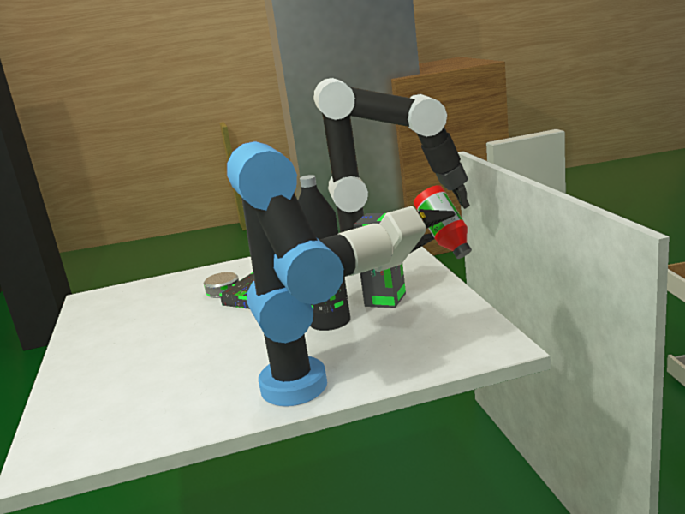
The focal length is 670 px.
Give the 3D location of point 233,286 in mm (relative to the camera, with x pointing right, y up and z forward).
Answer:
(-257, -69, 1571)

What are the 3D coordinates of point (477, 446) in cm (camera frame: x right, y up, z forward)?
(39.8, -56.0, 197.4)

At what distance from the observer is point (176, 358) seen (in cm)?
133.7

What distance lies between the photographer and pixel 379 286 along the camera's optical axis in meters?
1.410

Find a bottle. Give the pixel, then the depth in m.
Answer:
(448, 228), 1.143 m

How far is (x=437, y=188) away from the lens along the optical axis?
117.4cm

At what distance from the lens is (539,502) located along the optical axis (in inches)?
68.21

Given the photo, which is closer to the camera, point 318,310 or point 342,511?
point 318,310

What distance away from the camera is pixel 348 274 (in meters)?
1.058

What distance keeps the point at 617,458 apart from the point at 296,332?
78.7 cm

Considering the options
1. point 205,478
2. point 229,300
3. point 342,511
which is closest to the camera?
point 229,300

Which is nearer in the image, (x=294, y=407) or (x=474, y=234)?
(x=294, y=407)

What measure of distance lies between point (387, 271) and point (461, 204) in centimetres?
37.2

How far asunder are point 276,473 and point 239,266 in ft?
2.143

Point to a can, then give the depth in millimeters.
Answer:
(219, 283), 1593 millimeters

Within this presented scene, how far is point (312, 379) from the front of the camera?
44.20 inches

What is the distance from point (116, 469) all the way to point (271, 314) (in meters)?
0.334

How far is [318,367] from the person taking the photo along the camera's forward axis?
3.806 ft

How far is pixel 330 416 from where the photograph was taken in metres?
1.091
